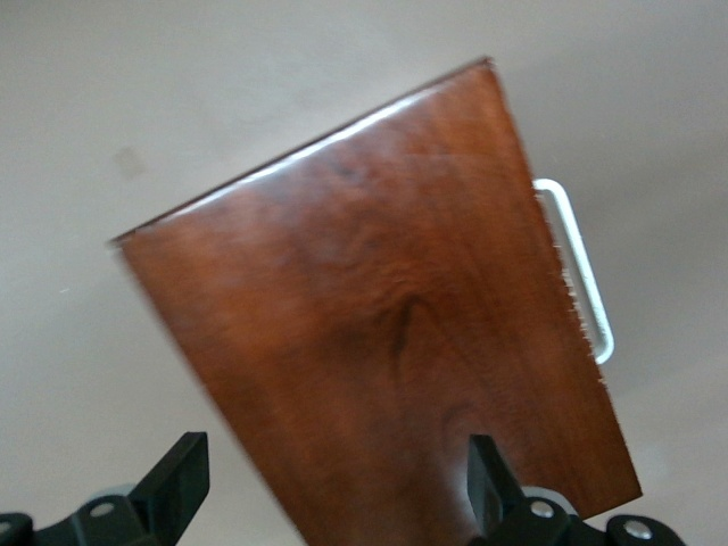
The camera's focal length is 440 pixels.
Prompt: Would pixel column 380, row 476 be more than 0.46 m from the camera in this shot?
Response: No.

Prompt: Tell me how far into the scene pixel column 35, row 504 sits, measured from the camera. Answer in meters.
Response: 0.571

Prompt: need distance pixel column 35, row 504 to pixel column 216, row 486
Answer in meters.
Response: 0.236

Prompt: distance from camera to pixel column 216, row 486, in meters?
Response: 0.571

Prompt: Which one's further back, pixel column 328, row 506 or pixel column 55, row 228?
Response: pixel column 55, row 228

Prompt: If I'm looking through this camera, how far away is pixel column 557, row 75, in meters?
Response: 0.449

